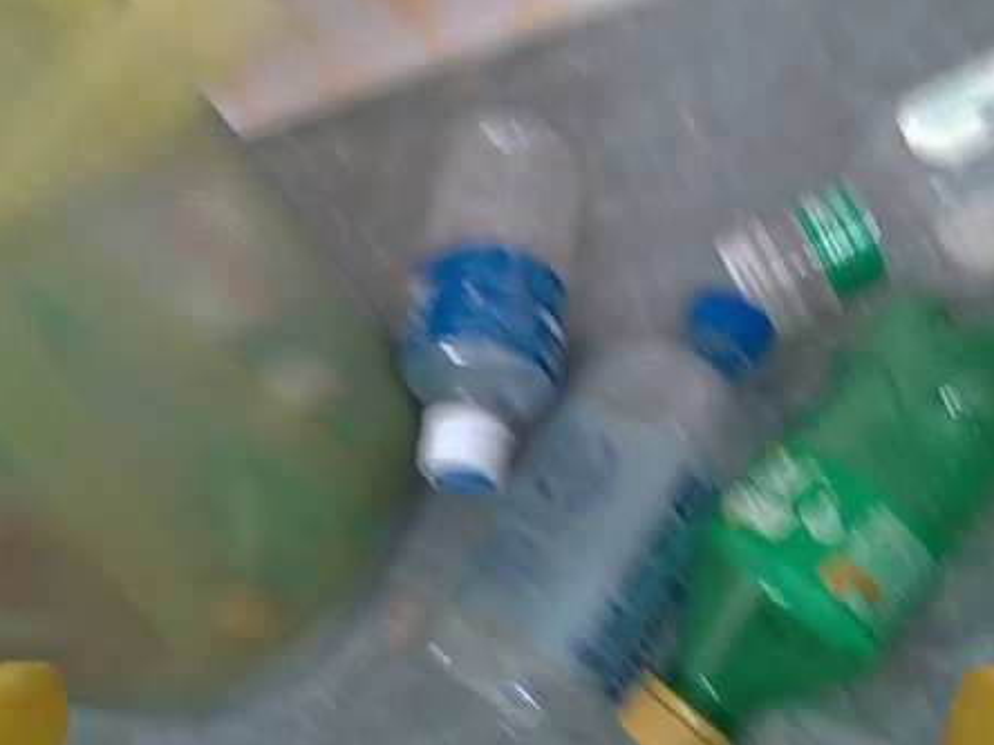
1. Rotate the picture so its right edge becomes the top. Is the blue cap at (728, 329) now below or above the bottle at (484, 341)?
above
2. Compared with the spot now at the image centre, does the blue cap at (728, 329) slip out of the picture earlier or later when the camera turns right?
later
